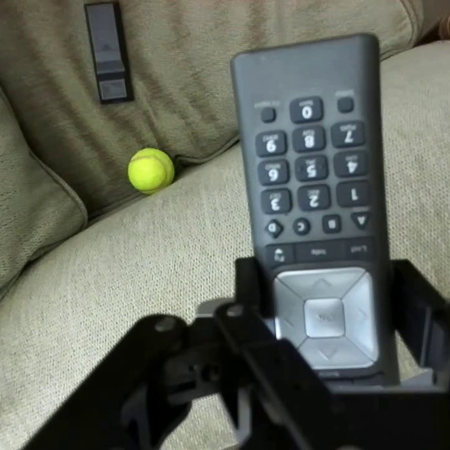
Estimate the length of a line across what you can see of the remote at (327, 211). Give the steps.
Actual size ≈ 4.3 cm
Opposite edges: (250, 216), (385, 208)
Size in pixels = √((385 - 250)² + (216 - 208)²) = 135 px
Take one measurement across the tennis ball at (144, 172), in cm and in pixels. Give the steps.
Actual size ≈ 6.5 cm
Opposite edges: (129, 180), (171, 159)
Size in pixels = √((171 - 129)² + (180 - 159)²) = 47 px
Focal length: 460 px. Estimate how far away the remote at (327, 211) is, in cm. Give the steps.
Distance = focal length · actual size / size in pixels = 460 · 4.3 / 135 = 14.7 cm
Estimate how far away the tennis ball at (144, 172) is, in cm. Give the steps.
Distance = focal length · actual size / size in pixels = 460 · 6.5 / 47 = 63.6 cm
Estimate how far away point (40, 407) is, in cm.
43.9
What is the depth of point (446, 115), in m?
0.410
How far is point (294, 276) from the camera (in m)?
0.151
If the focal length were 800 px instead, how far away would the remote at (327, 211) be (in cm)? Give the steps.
Distance = focal length · actual size / size in pixels = 800 · 4.3 / 135 = 25.5 cm
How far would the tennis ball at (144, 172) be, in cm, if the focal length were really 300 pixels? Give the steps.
Distance = focal length · actual size / size in pixels = 300 · 6.5 / 47 = 41.5 cm
